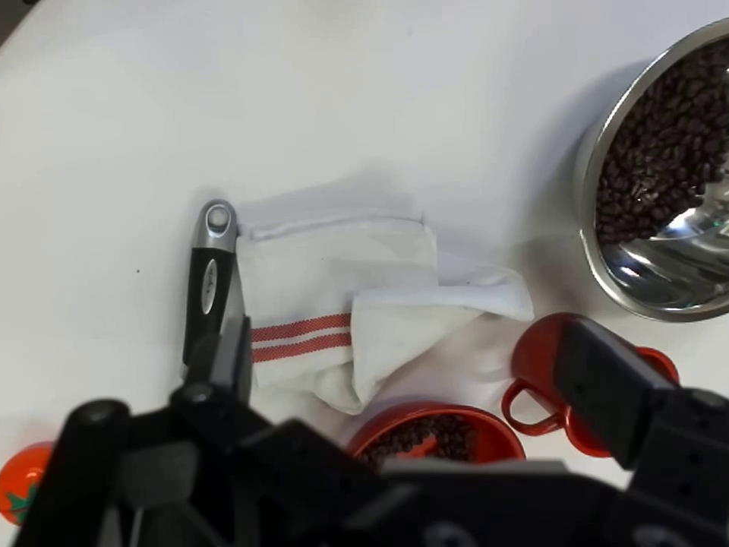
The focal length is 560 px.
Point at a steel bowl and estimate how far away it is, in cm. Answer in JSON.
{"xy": [718, 262], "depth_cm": 39.4}
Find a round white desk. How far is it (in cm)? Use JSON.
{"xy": [54, 227], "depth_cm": 38.1}
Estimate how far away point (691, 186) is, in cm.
39.8
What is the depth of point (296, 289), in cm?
40.8
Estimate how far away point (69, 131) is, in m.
0.362
